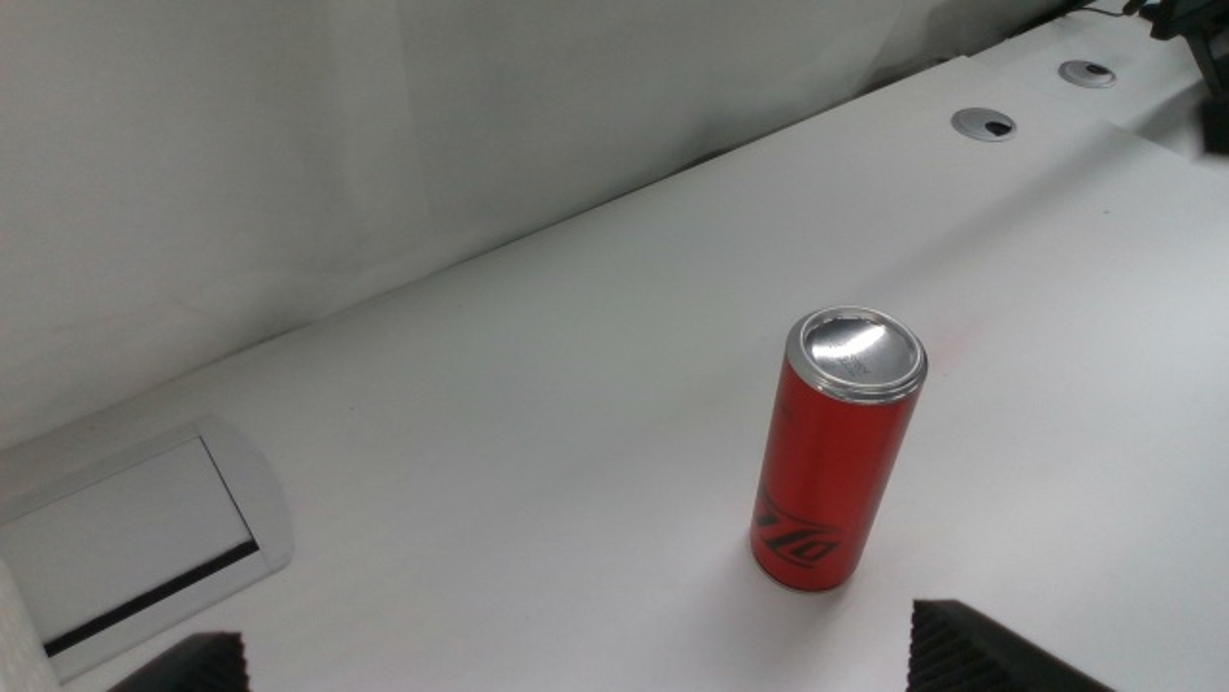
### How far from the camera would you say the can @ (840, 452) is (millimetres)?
The camera is 332 millimetres from the can @ (840, 452).

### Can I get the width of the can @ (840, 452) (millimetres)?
The can @ (840, 452): about 49 millimetres.

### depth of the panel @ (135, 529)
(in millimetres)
Depth: 448 millimetres.

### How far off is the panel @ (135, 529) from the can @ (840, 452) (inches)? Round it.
It comes to 14 inches.

